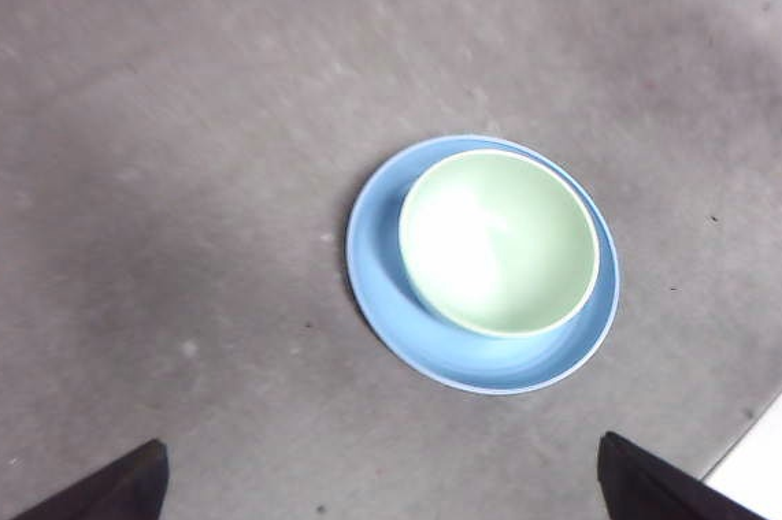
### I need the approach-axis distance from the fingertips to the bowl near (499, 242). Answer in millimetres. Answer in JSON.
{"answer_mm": 355}

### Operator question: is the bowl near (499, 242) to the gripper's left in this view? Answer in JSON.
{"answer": false}

